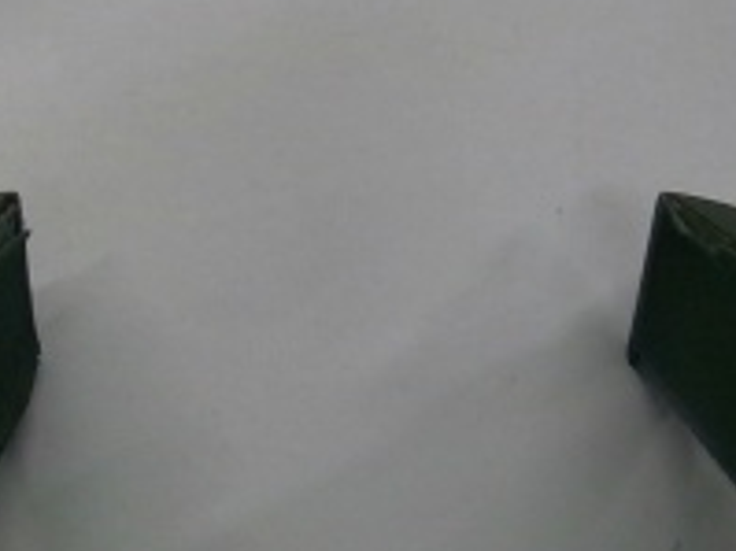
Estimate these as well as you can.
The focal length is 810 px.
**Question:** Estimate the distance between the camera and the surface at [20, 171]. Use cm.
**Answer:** about 11.3 centimeters

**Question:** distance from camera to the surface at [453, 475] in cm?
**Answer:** about 10.3 centimeters

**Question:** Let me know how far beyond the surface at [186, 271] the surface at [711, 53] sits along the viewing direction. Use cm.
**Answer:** about 2.4 centimeters

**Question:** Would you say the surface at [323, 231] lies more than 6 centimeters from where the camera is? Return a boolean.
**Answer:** true

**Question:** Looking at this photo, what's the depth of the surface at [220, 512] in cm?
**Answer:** about 9.8 centimeters

